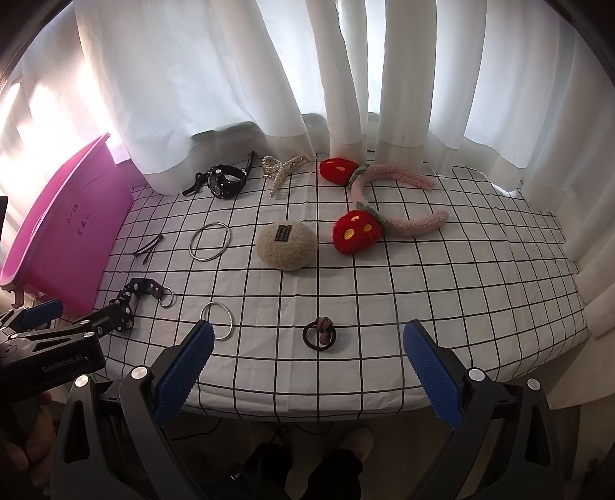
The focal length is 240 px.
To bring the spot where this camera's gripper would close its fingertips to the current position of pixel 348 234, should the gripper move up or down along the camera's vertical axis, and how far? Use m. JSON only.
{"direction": "up", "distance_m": 0.073}

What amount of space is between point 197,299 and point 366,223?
25.3 cm

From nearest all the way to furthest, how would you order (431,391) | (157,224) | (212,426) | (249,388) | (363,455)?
(431,391) → (249,388) → (157,224) → (363,455) → (212,426)

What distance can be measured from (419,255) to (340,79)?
0.271m

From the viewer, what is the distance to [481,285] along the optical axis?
10.76 inches

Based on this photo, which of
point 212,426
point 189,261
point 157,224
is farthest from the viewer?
point 212,426

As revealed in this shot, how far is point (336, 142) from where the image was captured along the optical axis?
354 millimetres

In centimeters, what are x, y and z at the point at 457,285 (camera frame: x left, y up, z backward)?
(-20.5, -3.1, -27.9)

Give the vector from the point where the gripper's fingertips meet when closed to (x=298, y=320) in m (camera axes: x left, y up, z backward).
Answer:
(0.014, -0.032, -0.146)

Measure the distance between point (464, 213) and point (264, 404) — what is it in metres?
0.420

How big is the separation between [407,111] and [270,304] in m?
0.344

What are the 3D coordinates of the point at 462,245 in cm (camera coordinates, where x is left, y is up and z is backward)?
(-23.8, 2.8, -30.9)

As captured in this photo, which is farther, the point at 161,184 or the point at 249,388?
the point at 161,184

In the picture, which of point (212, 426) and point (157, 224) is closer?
point (157, 224)

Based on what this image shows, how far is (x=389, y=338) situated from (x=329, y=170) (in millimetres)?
277

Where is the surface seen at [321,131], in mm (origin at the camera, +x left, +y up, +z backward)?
(-25, 250, -398)

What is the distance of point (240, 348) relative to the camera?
26.2 centimetres

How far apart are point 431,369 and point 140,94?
489 millimetres

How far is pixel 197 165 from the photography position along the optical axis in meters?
0.427

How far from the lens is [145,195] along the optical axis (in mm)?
447

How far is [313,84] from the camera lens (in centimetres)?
32.0

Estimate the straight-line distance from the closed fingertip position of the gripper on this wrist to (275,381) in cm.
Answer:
15.0

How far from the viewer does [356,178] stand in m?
0.354

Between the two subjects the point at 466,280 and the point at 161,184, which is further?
the point at 161,184

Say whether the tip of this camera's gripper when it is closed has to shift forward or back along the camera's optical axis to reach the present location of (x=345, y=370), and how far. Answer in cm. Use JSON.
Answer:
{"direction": "forward", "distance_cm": 11.1}

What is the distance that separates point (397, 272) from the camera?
0.299m

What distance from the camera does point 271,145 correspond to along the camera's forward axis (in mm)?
404
